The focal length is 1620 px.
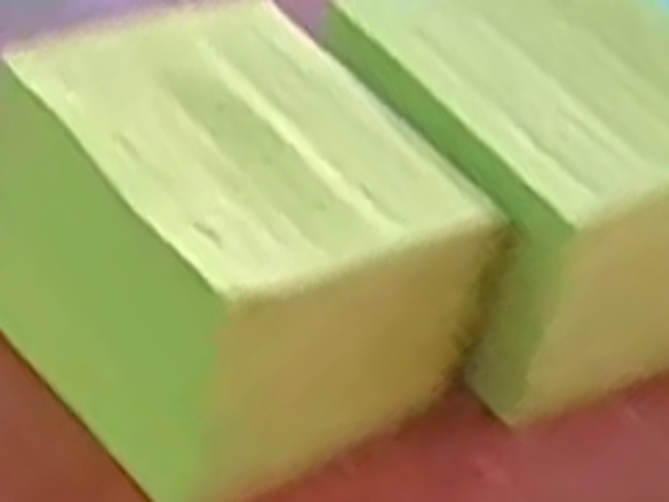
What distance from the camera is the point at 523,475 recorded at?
0.596m

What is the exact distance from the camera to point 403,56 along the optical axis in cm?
61.0

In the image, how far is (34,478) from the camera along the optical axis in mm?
563

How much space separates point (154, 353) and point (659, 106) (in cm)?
20.5

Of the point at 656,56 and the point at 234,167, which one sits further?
the point at 656,56

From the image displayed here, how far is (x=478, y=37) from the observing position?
0.618m

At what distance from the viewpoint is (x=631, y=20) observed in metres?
0.633

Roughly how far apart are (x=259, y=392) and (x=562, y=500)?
131 mm

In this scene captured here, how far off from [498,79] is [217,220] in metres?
0.133

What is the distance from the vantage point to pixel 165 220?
52.6 centimetres

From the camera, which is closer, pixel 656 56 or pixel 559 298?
pixel 559 298

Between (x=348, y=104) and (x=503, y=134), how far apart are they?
2.30 inches

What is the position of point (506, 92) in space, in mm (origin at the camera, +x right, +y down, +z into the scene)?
(63, -57, 600)

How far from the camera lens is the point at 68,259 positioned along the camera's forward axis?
1.860 feet

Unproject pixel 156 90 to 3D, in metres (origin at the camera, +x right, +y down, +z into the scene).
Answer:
(-0.063, -0.057, 0.577)

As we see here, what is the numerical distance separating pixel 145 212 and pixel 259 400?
7.3 centimetres

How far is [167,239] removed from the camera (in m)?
0.519

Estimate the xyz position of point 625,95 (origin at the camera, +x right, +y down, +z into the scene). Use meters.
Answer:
(0.106, -0.056, 0.599)

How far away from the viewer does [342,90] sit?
0.598 m

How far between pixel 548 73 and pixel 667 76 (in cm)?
4.4
